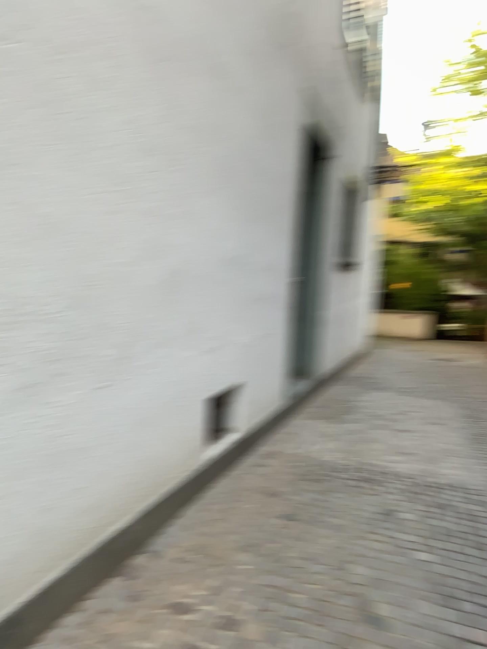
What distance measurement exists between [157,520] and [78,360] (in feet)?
3.28

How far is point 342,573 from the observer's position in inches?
98.2

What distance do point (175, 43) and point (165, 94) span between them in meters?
0.24

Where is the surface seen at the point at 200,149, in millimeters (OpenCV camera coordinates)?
(-187, -744, 2402)

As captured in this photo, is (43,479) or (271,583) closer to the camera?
(43,479)

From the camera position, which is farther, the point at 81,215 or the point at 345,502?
the point at 345,502

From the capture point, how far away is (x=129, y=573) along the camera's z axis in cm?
238

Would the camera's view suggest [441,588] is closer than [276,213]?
Yes

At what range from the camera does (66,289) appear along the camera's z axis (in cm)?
200

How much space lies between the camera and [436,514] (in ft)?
10.8

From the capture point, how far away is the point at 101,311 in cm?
210

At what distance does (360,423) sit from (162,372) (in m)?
2.82

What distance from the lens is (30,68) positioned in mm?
1852

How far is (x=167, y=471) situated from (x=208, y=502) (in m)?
0.88

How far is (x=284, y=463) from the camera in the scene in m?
3.89

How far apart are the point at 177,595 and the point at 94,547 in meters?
0.39

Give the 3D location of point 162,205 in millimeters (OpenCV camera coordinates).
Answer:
(-322, -450, 2178)

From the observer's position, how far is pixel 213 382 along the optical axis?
2.72 meters

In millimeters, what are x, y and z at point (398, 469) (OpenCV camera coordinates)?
(1144, 1114, 3979)

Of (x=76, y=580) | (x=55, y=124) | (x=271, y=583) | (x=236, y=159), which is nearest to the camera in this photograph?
(x=55, y=124)

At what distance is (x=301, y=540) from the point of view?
2783mm

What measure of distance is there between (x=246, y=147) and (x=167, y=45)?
737 millimetres

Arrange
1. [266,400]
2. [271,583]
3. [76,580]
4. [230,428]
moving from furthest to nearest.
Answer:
[266,400] > [230,428] > [271,583] > [76,580]
